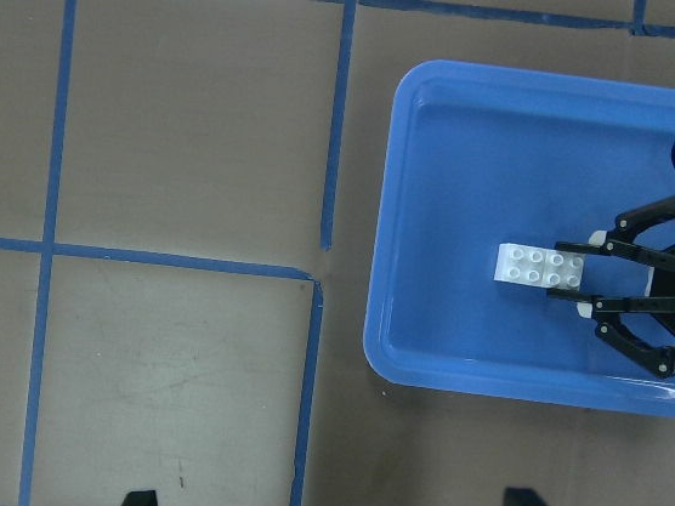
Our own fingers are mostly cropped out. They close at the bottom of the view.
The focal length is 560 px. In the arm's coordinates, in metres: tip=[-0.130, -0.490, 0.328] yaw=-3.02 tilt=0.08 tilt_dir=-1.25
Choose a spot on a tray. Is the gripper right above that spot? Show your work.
Tray: pixel (481, 158)
Where the gripper would land: (310, 346)
Gap right in the image: about 0.149 m
Gap up in the image: about 0.161 m
Image right, in the arm's axes = (cos(yaw), sin(yaw)) = (cos(-3.02), sin(-3.02)) = (-0.993, -0.121)
Image up, in the arm's axes = (-sin(yaw), cos(yaw)) = (0.121, -0.993)
Move = gap right * image right + gap up * image up = 0.149 * (-0.993, -0.121) + 0.161 * (0.121, -0.993) = (-0.128, -0.178) m
Target = tip + move = (-0.130, -0.490) + (-0.128, -0.178) = (-0.258, -0.668) m
Distance to move = sqrt((-0.128)^2 + (-0.178)^2) = 0.219 m
Lined up (within 0.02 m)? 0.219 >= 0.02, so no
